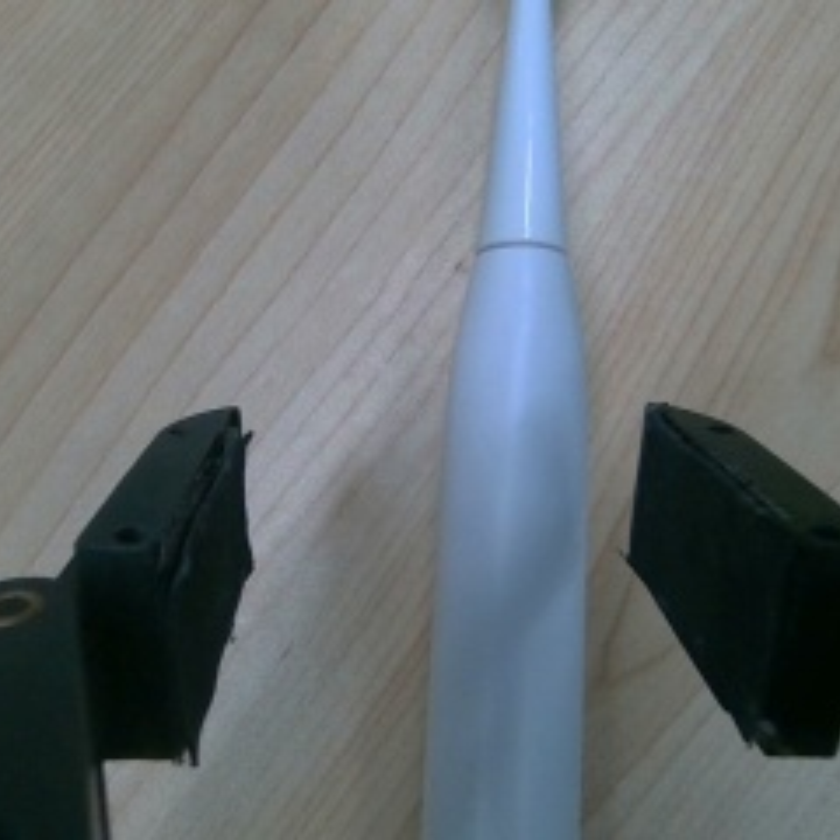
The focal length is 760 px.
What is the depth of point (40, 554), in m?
0.151
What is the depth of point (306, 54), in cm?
15.5
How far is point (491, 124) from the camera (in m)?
0.148
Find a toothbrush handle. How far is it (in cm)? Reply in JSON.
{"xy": [512, 526], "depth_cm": 12.0}
